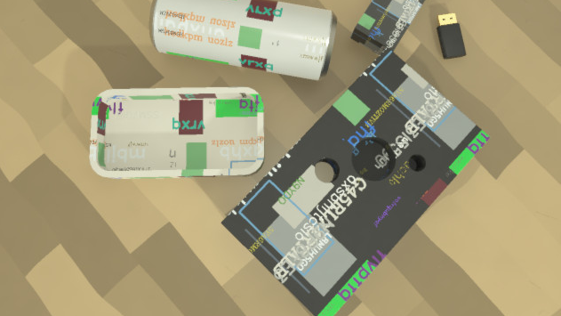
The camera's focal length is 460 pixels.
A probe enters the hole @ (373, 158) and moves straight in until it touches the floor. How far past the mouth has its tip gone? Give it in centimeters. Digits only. 2.0
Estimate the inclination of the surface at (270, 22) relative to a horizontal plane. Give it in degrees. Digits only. 1
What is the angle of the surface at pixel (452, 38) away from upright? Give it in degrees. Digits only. 90
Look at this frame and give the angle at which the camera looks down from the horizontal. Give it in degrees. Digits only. 84
